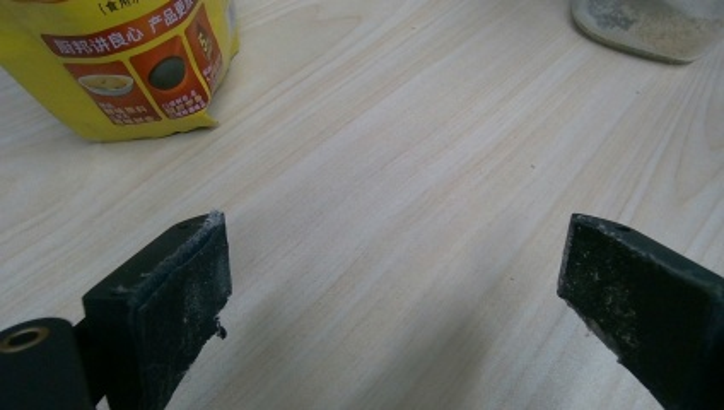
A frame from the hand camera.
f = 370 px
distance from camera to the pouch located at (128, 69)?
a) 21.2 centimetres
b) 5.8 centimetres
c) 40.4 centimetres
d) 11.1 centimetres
d
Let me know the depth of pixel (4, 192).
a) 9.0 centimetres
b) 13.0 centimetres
b
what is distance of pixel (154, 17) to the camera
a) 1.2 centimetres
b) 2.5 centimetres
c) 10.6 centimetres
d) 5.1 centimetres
c
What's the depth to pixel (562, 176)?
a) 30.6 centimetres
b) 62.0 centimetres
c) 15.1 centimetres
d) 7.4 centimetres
c
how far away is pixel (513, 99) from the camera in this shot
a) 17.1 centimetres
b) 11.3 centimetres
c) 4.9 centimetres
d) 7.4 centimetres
a
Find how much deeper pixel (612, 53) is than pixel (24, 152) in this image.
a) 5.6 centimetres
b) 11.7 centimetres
a
